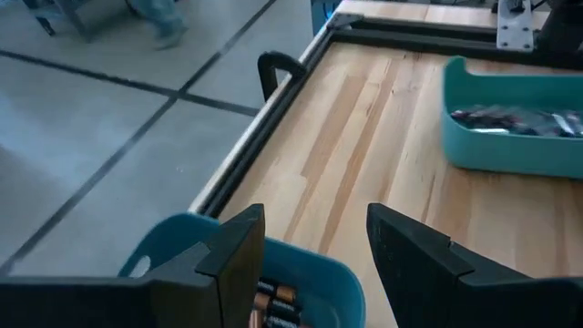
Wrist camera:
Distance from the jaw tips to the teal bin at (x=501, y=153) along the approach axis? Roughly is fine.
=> ~22 cm
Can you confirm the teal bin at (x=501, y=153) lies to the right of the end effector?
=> Yes
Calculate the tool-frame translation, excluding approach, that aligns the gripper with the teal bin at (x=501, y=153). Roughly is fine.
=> Right 22 cm, down 4 cm
